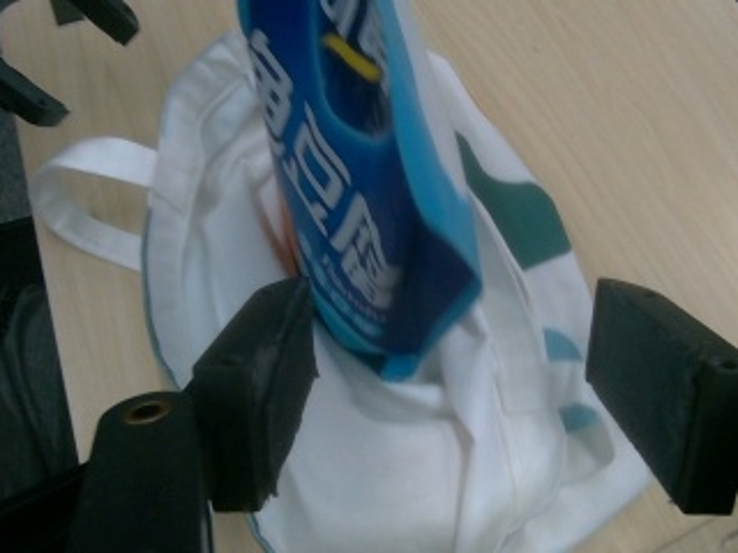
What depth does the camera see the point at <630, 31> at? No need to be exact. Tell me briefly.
404 mm, roughly.
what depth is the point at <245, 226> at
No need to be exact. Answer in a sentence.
That's 281 mm.
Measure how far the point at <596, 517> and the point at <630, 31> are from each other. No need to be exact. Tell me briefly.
Straight line: 380 mm.
